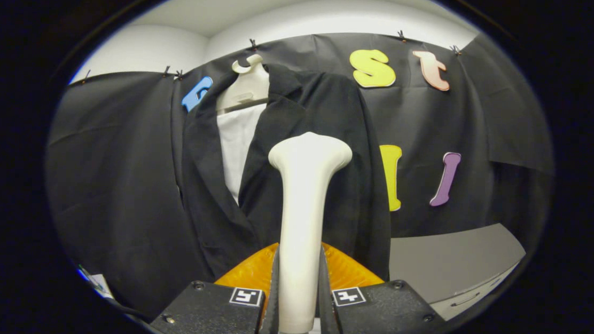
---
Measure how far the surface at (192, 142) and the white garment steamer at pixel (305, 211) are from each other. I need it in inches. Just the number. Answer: 11.1
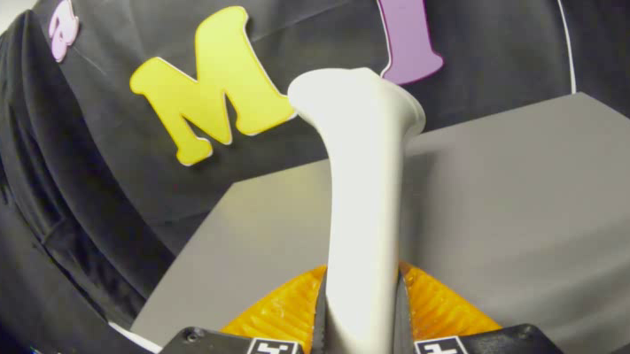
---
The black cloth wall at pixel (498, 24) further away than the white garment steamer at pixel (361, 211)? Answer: yes
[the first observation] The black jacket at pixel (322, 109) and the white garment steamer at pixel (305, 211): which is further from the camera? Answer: black jacket
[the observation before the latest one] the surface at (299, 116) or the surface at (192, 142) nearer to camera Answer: surface at (299, 116)
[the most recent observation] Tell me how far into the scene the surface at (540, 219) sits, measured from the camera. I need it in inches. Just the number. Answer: 4.9
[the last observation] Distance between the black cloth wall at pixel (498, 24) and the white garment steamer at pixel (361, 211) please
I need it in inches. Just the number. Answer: 20.1
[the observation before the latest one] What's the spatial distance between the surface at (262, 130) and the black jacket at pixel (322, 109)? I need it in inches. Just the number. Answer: 3.8
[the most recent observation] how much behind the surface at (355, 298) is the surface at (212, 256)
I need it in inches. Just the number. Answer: 5.8
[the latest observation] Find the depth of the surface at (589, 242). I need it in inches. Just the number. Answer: 3.6
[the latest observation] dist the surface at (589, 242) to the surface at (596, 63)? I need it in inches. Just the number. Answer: 17.0
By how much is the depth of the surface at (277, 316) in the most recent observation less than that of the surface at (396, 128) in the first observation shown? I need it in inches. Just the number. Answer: 19.1
